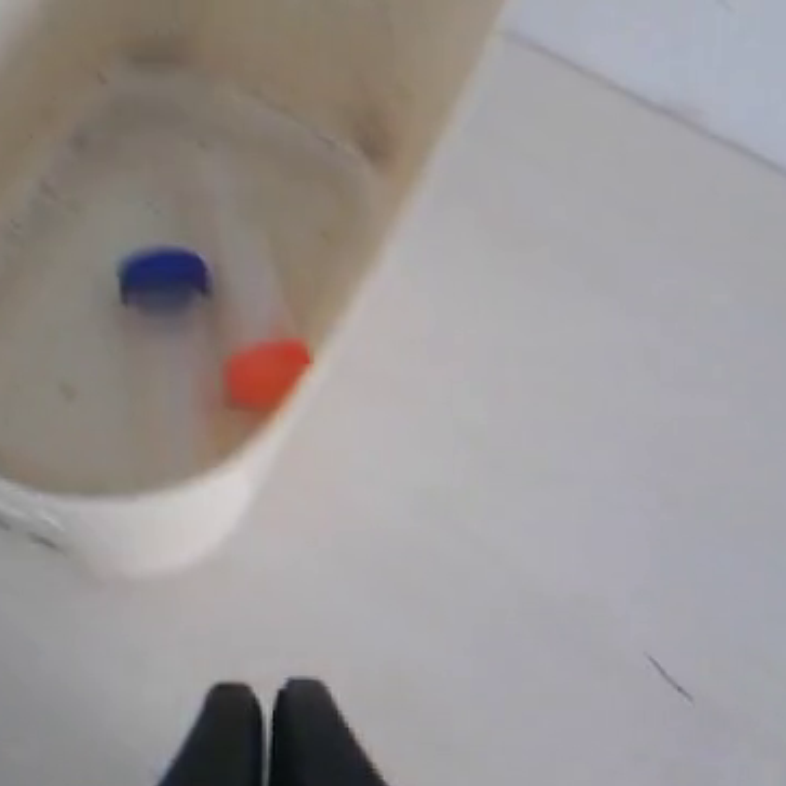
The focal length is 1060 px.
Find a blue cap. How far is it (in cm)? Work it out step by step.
Pixel: (165, 273)
Endpoints: (118, 280), (211, 280)
Apparent span = 211 - 118 = 93 px
Real span ≈ 3.8 cm
Distance from the camera = focal length · real span / apparent span = 1060 · 3.8 / 93 = 43.3 cm
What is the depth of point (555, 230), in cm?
46.6
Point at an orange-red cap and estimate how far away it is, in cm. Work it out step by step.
Pixel: (263, 369)
Endpoints: (228, 395), (309, 354)
Apparent span = √((309 - 228)² + (395 - 354)²) = 91 px
Real span ≈ 3.6 cm
Distance from the camera = focal length · real span / apparent span = 1060 · 3.6 / 91 = 41.9 cm
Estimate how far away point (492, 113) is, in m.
0.49
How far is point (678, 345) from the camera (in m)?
0.45
